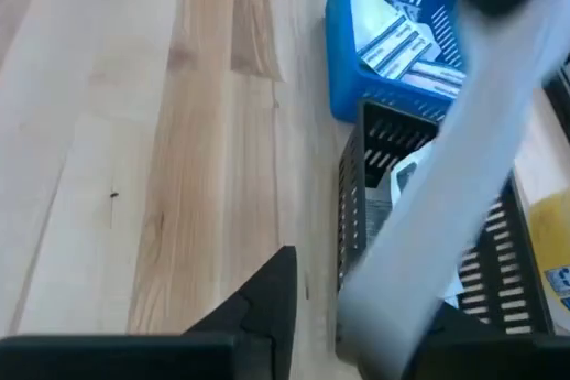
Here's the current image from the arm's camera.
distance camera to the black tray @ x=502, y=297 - 20.4 cm
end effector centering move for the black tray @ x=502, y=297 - 11.2 cm to the right and 6.8 cm down
